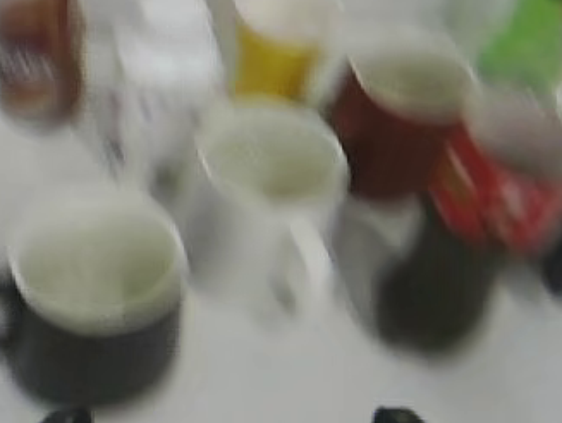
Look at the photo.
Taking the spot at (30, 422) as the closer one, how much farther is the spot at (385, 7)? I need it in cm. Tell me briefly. 28.8 cm farther.
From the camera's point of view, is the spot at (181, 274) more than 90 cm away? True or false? False.
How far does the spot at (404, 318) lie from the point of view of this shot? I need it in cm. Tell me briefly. About 46.5 cm from the camera.
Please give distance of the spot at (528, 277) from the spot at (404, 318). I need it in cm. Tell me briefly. Around 11.7 cm, point to point.
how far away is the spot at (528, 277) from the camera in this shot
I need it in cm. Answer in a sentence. That's 54.3 cm.
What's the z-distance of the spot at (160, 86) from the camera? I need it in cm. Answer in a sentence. It's 46.8 cm away.
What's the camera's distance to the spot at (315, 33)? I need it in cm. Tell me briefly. Looks like 55.6 cm.
